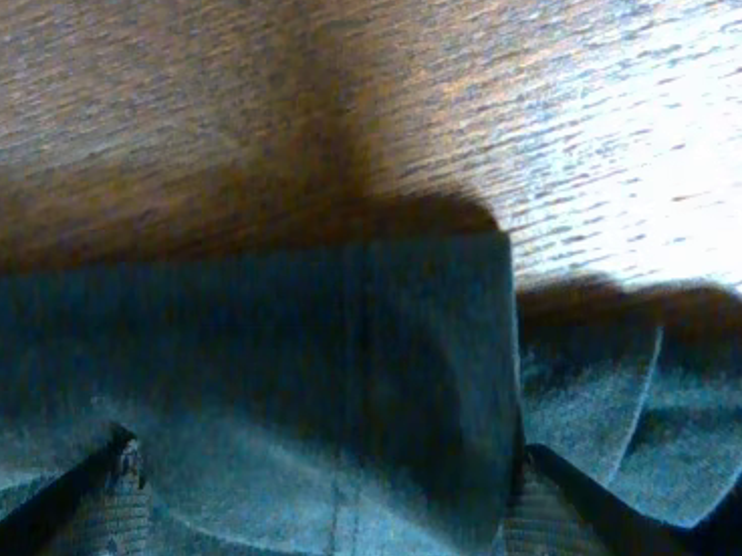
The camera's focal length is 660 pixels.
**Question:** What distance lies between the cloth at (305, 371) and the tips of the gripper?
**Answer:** 1.7 centimeters

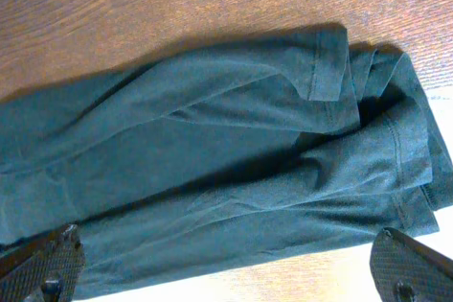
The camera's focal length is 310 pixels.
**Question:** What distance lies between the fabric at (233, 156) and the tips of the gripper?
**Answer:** 20.2 centimeters

